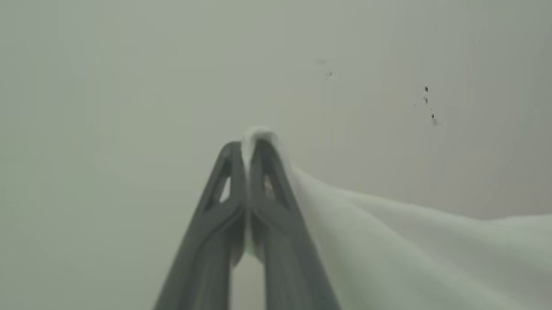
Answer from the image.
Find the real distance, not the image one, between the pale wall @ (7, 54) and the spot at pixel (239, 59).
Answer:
29.5 cm.
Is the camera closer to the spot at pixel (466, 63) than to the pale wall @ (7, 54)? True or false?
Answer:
False.
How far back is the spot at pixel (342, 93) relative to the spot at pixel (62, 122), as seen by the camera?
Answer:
6.9 cm.
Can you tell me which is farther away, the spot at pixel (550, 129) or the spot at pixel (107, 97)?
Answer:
The spot at pixel (550, 129).
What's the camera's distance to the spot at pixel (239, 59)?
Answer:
50.5 cm.
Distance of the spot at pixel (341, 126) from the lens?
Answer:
52.3 cm.
